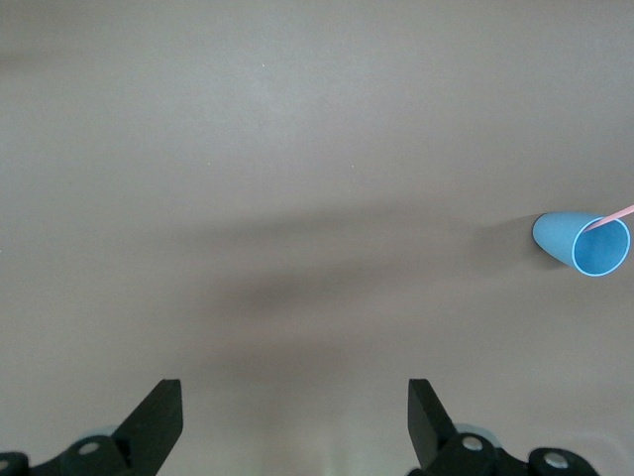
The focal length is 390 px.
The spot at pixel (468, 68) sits 19.8 inches from the camera.
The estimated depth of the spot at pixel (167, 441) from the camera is 5.4 inches.
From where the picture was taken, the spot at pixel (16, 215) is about 20.1 inches away.
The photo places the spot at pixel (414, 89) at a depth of 19.9 inches.
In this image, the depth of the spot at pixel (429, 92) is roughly 20.0 inches.
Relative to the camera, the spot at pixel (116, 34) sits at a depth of 18.1 inches.
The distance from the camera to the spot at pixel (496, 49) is 19.6 inches.
